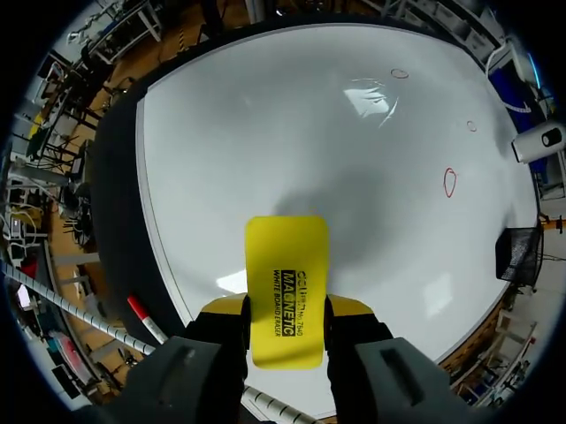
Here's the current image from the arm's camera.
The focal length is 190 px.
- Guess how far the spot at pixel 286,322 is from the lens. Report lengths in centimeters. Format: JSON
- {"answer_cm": 9.1}
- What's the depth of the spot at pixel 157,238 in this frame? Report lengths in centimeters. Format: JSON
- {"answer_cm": 17.2}
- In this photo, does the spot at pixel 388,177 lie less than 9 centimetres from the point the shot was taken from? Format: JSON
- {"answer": false}
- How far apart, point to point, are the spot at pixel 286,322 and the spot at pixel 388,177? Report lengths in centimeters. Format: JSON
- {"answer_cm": 15.9}
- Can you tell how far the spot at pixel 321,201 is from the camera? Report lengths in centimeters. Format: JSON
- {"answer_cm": 16.7}
